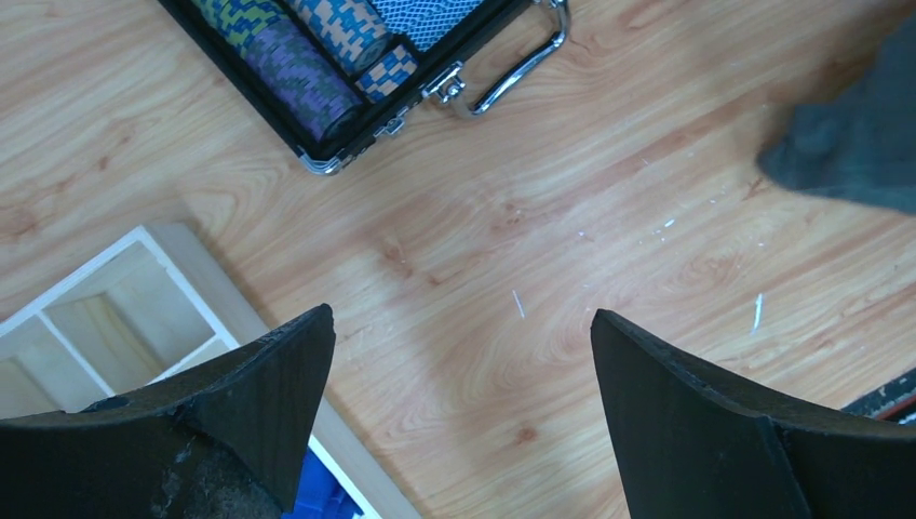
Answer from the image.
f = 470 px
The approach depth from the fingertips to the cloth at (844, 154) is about 0.18 m.
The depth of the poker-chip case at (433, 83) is 0.30 m.
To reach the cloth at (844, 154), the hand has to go right.
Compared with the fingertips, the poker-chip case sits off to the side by 0.02 m left.
